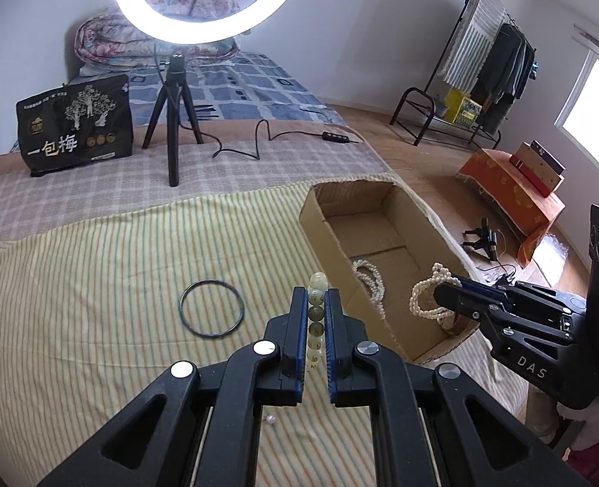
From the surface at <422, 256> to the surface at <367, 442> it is twenty-eight centimetres.
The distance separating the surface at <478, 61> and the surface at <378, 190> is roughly two hundred six centimetres.
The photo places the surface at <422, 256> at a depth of thirty-eight centimetres.
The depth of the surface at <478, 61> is one hundred thirty-five centimetres.
